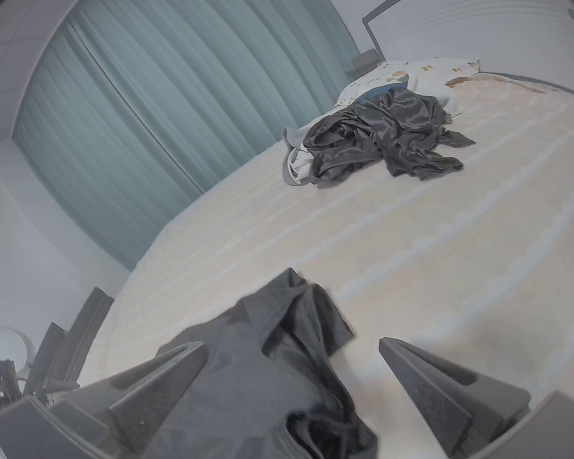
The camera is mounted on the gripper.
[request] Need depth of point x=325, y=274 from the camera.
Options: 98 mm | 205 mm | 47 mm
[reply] 205 mm
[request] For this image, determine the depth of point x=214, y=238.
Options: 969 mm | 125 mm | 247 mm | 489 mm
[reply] 489 mm
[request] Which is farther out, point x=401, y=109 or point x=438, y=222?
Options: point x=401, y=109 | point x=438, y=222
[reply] point x=401, y=109
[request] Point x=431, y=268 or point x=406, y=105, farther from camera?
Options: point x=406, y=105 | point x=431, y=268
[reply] point x=406, y=105
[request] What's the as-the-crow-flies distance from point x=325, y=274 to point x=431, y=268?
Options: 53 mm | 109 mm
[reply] 109 mm
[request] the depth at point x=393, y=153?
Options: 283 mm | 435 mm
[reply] 283 mm
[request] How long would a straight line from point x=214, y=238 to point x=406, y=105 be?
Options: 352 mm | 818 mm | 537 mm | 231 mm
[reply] 537 mm
